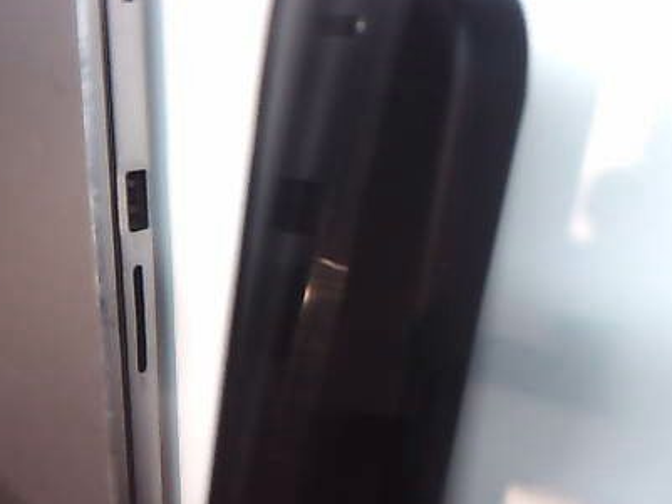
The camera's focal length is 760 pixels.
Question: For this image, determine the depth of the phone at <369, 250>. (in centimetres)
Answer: 12.2 cm, roughly.

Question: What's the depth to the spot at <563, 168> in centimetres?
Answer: Close to 13.2 cm.

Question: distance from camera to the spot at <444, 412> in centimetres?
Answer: Maybe 13.4 cm.

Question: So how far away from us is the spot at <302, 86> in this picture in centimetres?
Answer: Approximately 13.0 cm.

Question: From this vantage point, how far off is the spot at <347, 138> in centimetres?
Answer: Looks like 12.2 cm.

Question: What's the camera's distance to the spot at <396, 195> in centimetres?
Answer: 12.0 cm or so.

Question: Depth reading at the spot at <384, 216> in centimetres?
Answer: The camera is 12.1 cm from the spot at <384, 216>.

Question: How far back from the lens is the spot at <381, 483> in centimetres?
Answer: The depth is 12.7 cm.

